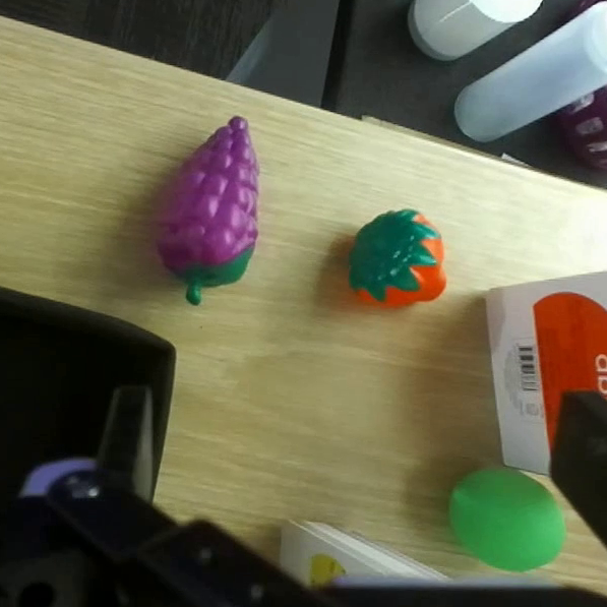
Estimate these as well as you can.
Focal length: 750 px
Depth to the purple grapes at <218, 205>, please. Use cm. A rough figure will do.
31 cm
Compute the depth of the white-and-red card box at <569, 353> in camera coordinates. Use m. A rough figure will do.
0.33 m
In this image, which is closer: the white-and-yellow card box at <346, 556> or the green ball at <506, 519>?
the white-and-yellow card box
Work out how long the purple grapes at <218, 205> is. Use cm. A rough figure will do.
7 cm
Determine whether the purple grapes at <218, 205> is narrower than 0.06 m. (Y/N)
Y
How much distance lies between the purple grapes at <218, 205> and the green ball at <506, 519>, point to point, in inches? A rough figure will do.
8 in
